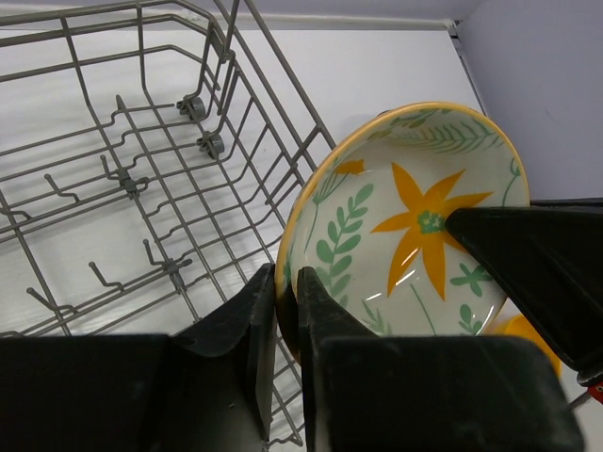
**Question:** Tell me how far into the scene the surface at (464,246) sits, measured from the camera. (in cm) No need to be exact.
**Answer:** 18 cm

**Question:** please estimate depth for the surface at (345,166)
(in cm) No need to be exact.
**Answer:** 16 cm

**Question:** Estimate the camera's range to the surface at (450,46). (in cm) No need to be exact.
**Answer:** 70 cm

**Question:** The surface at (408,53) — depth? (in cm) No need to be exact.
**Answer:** 65 cm

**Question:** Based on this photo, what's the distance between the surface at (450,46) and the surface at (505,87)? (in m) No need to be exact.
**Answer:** 0.13 m

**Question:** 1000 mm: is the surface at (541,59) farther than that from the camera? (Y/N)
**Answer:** N

